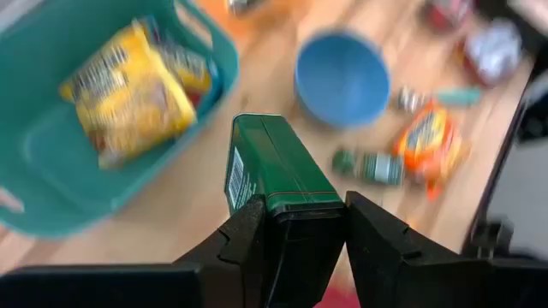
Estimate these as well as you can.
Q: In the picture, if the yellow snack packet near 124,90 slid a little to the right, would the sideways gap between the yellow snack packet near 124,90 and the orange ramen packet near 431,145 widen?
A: No.
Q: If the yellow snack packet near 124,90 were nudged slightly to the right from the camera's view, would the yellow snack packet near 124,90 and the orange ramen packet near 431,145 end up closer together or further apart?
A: Closer together.
